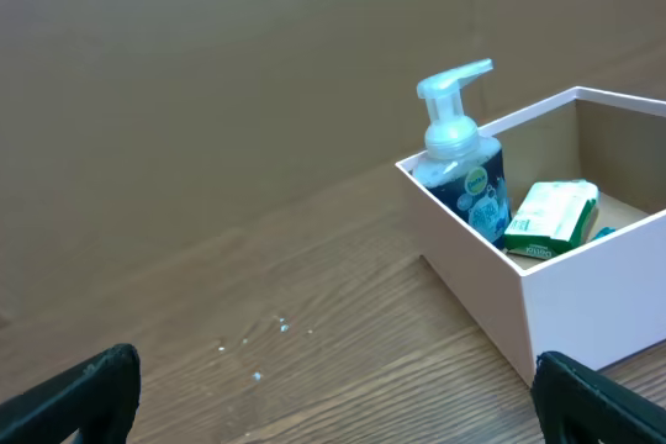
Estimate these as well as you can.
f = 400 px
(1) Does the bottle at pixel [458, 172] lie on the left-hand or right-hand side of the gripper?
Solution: right
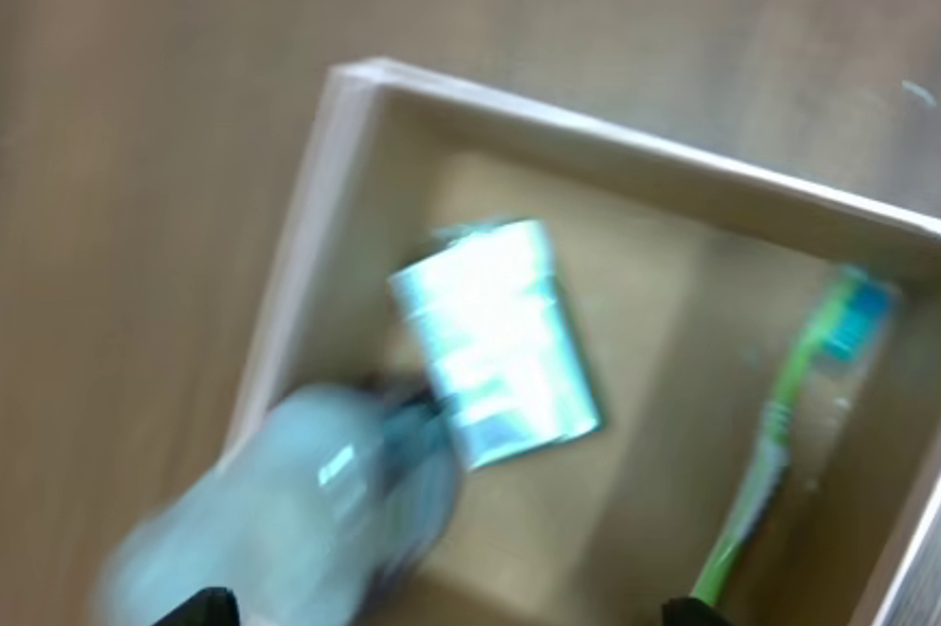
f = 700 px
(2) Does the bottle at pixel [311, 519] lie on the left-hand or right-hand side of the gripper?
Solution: left
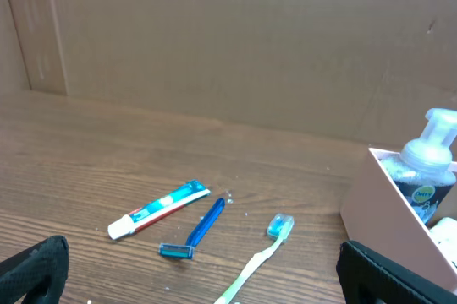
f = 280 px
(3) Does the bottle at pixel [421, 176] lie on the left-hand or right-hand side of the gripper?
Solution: right
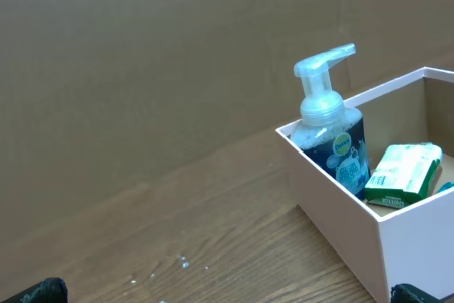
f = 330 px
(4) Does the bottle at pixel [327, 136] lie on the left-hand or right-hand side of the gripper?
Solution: right
